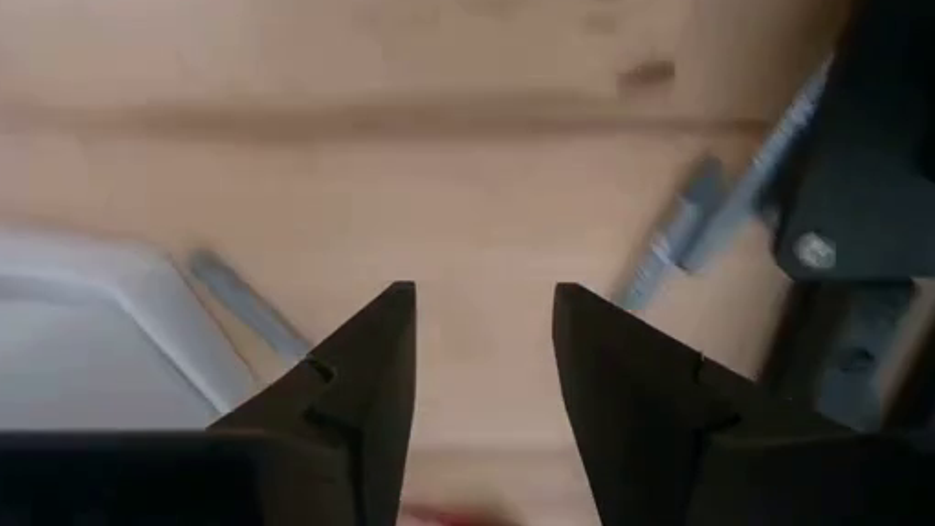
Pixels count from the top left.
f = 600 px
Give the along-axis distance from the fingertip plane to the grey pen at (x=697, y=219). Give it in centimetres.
6.5 cm

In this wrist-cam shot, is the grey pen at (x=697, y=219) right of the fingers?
yes

